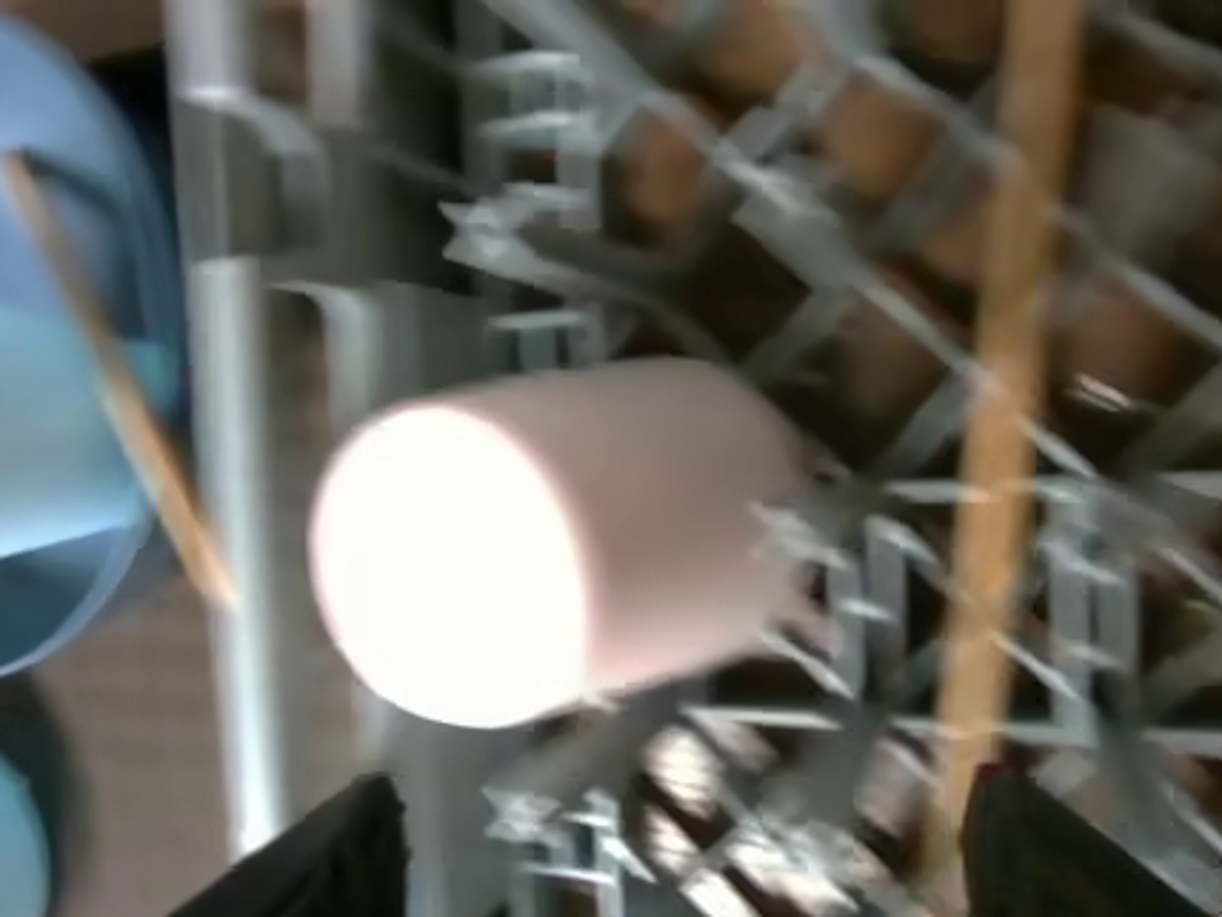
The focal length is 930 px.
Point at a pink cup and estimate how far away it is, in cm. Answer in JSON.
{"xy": [546, 567], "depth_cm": 14.5}
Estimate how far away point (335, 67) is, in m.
0.195
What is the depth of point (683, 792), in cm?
25.4
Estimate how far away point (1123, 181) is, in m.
0.199
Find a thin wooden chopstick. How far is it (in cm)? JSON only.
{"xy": [129, 412], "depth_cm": 24.3}
